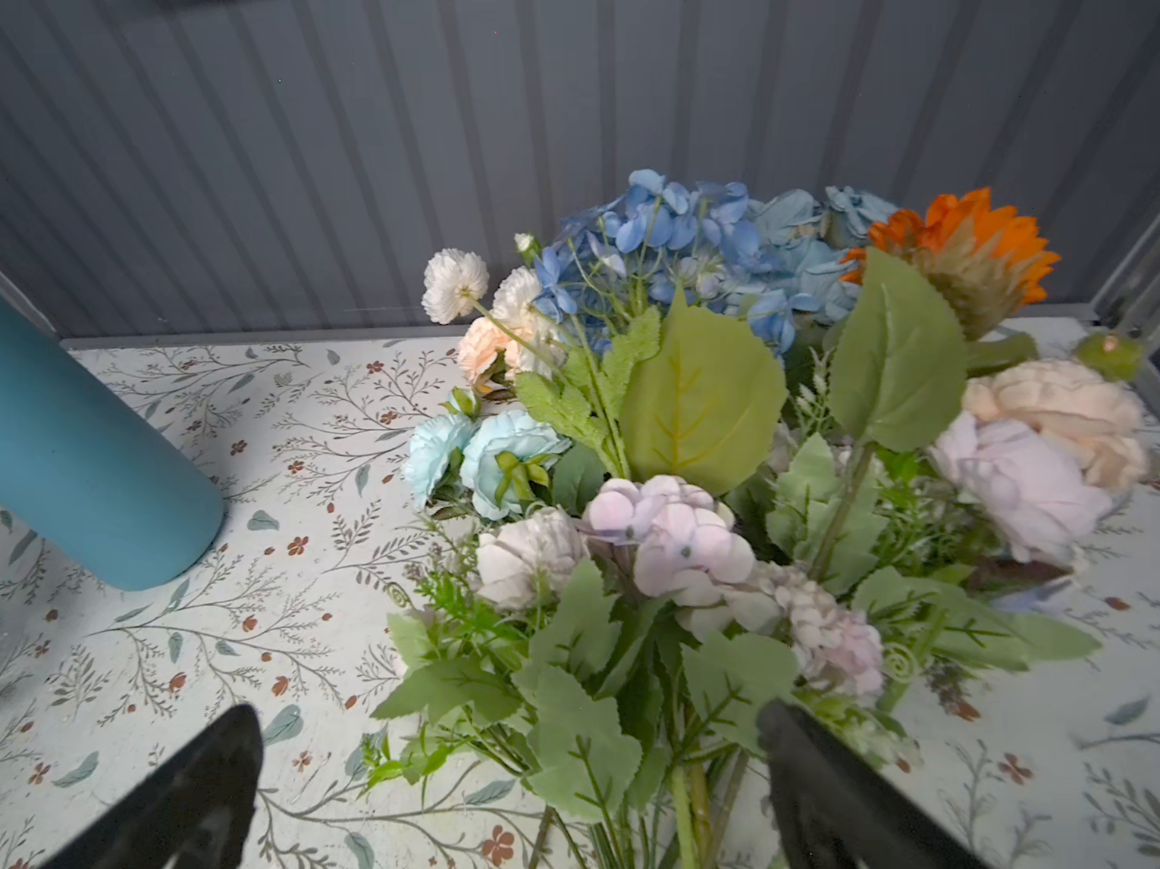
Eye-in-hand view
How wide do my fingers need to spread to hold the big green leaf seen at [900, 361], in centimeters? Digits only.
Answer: 6
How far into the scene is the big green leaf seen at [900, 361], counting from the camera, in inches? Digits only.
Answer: 10
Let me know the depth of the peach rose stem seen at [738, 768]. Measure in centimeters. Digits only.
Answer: 24
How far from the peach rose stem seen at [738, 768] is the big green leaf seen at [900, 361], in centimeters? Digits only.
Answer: 20
